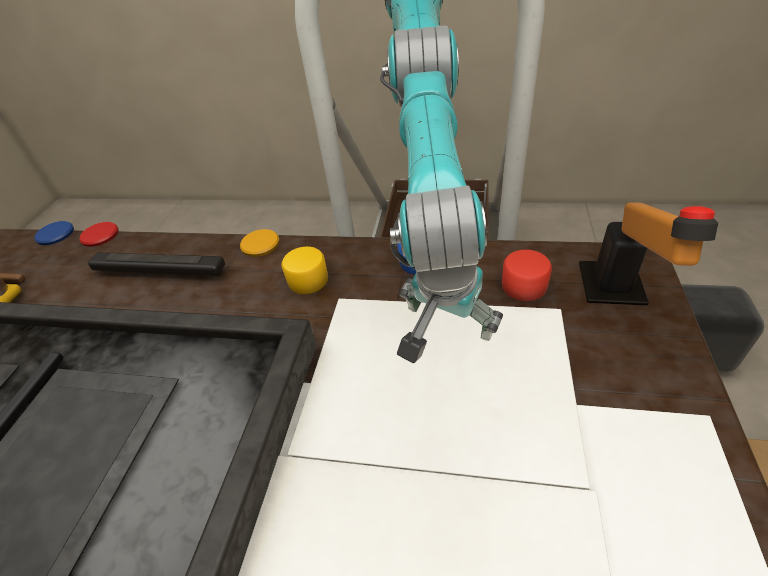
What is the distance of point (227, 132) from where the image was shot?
254.9cm

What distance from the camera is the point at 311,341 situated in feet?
3.044

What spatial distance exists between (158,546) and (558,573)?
1.812 ft

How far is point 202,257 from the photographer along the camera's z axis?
114.8cm

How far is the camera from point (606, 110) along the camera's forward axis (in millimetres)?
2157

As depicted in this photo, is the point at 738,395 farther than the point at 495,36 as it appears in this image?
No

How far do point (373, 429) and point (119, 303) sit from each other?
0.725 metres

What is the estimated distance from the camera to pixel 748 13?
1822 mm

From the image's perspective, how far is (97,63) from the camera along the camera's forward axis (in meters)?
2.389

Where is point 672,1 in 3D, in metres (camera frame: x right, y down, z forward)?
(1.136, -1.129, 1.833)

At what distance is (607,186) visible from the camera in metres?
2.420

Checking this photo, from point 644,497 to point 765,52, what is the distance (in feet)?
6.941

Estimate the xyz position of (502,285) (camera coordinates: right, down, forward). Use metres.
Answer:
(0.262, -0.006, 1.029)

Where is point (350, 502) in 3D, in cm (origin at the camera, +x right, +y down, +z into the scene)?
(-5.2, 33.0, 71.7)

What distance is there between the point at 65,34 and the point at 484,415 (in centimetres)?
274.4

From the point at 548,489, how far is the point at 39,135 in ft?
10.854

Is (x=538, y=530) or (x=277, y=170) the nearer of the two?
(x=538, y=530)

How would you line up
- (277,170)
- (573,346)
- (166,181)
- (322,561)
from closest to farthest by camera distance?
1. (322,561)
2. (573,346)
3. (277,170)
4. (166,181)

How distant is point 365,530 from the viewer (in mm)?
686

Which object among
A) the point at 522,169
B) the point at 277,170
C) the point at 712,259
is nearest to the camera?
the point at 522,169

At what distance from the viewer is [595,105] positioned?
84.63 inches

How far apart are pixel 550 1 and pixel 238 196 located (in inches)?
76.00

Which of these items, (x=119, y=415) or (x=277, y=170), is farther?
(x=277, y=170)
